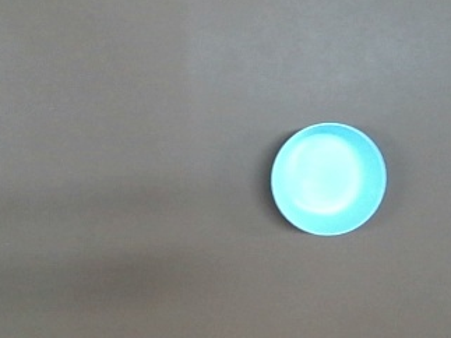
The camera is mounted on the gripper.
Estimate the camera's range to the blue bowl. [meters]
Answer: 0.606
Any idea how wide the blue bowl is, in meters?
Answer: 0.123
